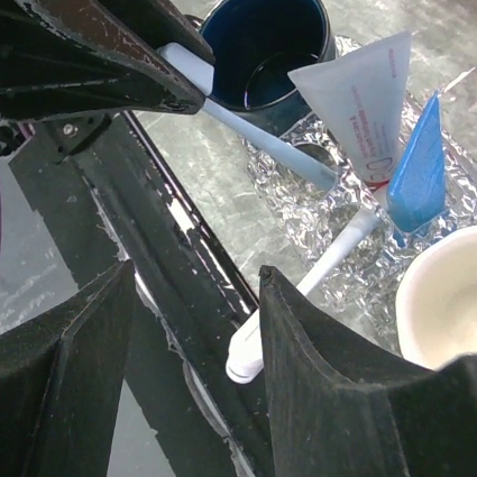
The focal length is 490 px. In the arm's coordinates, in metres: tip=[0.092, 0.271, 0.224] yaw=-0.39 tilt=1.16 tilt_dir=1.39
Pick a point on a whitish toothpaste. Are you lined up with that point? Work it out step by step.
Whitish toothpaste: pixel (351, 88)
Where the gripper would land, going straight down: (336, 307)
Offset right in the image ~ 0.041 m
Offset up in the image ~ 0.085 m
Image right, in the arm's axes = (cos(yaw), sin(yaw)) = (cos(-0.39), sin(-0.39)) = (0.925, -0.380)
Image up, in the arm's axes = (-sin(yaw), cos(yaw)) = (0.380, 0.925)
Move = offset right * image right + offset up * image up = 0.041 * (0.925, -0.380) + 0.085 * (0.380, 0.925) = (0.070, 0.063) m
New position = tip + move = (0.092, 0.271) + (0.070, 0.063) = (0.162, 0.334) m
Distance to move = sqrt(0.070**2 + 0.063**2) = 0.094 m
Lined up (within 0.02 m)? 0.094 >= 0.02, so no
